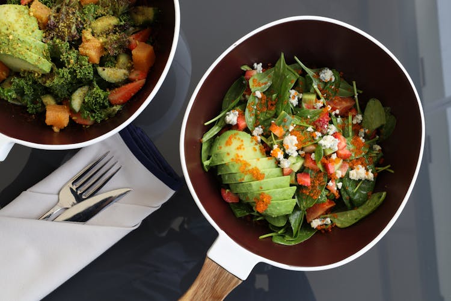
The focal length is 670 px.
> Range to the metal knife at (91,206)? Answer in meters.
Roughly 0.727 m.
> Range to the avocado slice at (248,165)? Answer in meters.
Roughly 0.652 m.
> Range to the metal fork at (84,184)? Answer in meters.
Roughly 0.730 m.
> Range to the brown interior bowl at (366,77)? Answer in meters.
Roughly 0.698 m.
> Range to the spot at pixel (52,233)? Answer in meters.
Roughly 0.725 m.
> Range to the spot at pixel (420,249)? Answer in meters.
Roughly 0.772 m.
